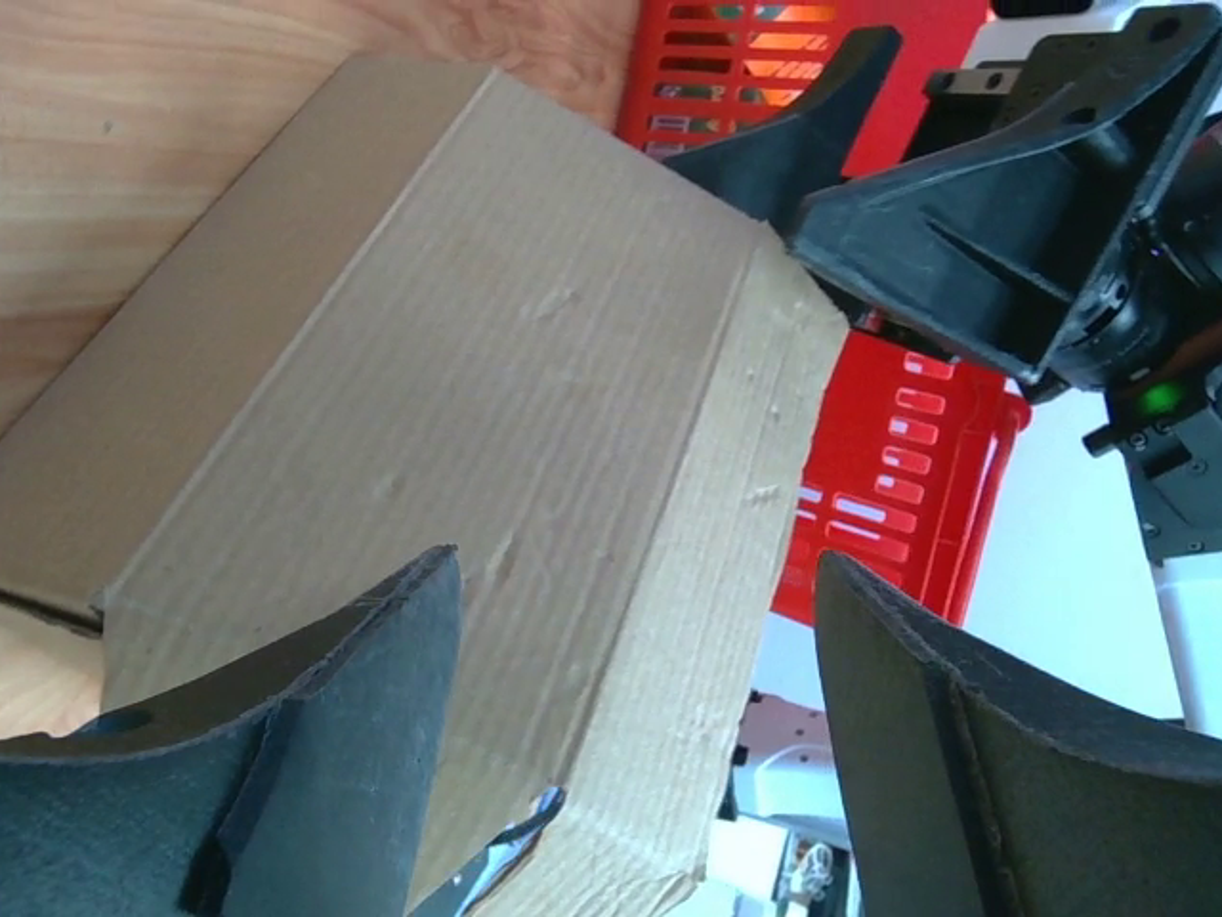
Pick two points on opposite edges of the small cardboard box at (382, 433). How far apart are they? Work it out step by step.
Physical size ≈ 17.4 cm
Edge pixels: (143, 284), (750, 663)
Size in the image = √((750 − 143)² + (663 − 284)²) = 716 px
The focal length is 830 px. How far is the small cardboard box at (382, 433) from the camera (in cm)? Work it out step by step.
Depth = focal length × physical size ÷ size in the image = 830 × 17.4 ÷ 716 = 20.2 cm
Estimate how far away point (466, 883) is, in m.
0.161
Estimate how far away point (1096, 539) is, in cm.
76.1
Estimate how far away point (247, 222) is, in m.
0.205
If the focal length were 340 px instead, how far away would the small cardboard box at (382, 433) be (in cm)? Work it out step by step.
Depth = focal length × physical size ÷ size in the image = 340 × 17.4 ÷ 716 = 8.3 cm
